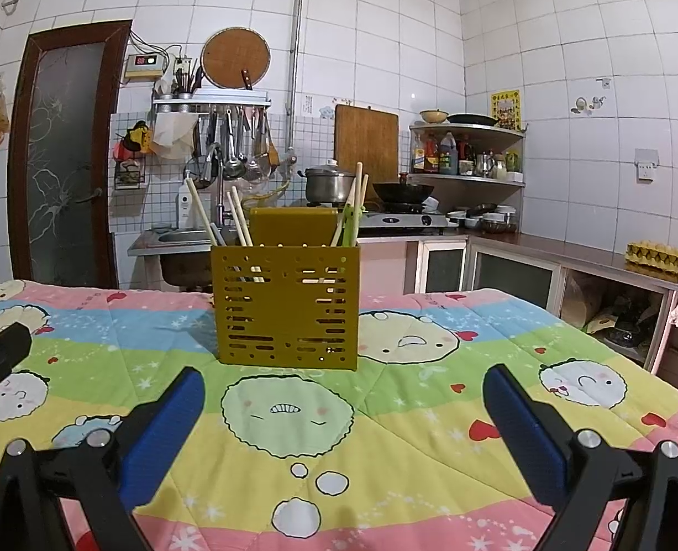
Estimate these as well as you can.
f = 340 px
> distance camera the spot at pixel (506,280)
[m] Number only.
1.450
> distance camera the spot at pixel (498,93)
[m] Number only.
1.895
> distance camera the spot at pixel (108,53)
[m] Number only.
1.140
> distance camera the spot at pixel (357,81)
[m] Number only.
1.778
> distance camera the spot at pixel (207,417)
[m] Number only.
0.248
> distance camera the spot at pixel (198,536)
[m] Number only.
0.138
